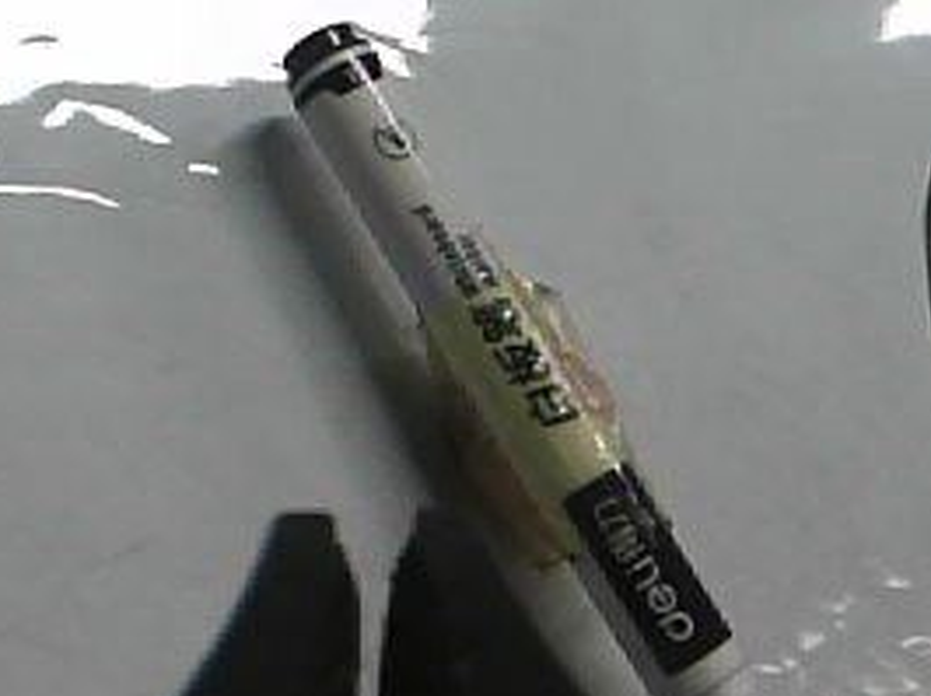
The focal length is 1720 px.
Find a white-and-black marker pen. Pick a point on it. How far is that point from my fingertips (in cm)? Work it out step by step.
Where the fingertips would meet: at (367, 637), depth ~ 11.6 cm
White-and-black marker pen: at (498, 341), depth ~ 25.2 cm
Ahead = object depth - fingertip depth = 25.2 - 11.6 = 13.6 cm
Right of the fingertips ~ 1.9 cm
Down from the fingertips ~ -0.5 cm
Distance = sqrt(ahead**2 + right**2 + down**2) = sqrt(13.6**2 + 1.9**2 + (-0.5)**2) = 13.7 cm
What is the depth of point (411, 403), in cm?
27.0
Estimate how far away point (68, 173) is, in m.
0.265
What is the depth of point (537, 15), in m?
0.307
